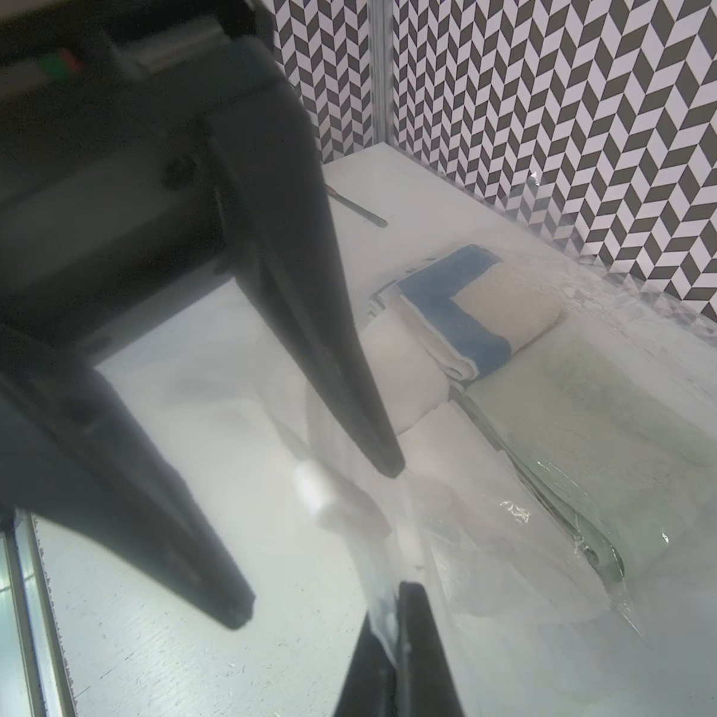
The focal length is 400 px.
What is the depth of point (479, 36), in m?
0.55
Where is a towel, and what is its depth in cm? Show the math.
Position in the image: (471, 305)
Edge pixels: (428, 264), (517, 350)
Size in the image = √((517 − 428)² + (350 − 264)²) = 124 px
Physical size ≈ 16.9 cm
Distance = focal length × physical size ÷ size in the image = 400 × 16.9 ÷ 124 = 54.5 cm
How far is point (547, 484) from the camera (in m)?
0.37
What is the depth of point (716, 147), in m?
0.40
